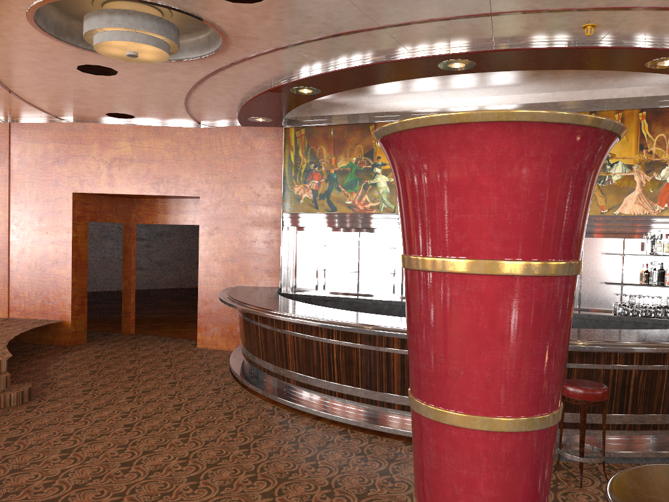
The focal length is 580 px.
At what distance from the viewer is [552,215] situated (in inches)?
31.8

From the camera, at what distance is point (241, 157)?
906 centimetres

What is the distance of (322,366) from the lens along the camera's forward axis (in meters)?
5.98

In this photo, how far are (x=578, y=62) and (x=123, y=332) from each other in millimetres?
8445

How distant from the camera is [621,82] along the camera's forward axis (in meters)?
6.96

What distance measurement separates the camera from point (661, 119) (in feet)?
23.4

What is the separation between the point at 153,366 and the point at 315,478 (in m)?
4.29

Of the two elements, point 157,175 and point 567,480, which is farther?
point 157,175

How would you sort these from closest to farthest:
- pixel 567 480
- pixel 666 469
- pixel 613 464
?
pixel 666 469, pixel 567 480, pixel 613 464

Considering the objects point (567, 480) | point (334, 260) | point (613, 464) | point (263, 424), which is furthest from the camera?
point (334, 260)

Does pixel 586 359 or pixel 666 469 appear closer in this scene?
pixel 666 469

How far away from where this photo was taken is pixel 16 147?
9.33 metres

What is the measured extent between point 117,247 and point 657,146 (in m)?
15.9

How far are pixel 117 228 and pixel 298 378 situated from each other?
1421 cm

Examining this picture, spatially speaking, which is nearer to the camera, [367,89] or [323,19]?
[323,19]

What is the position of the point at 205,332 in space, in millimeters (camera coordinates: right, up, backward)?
(-2092, -1188, -9392)

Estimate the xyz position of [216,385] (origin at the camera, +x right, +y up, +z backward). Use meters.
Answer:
(-1.44, -1.55, -7.08)

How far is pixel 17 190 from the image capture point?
368 inches

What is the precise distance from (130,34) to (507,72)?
13.6 ft

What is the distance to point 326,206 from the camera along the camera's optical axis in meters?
8.85

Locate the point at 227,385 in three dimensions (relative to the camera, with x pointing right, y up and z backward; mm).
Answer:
(-1321, -1551, -7120)

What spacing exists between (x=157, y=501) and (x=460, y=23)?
4279 mm

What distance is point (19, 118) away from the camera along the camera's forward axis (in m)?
9.23
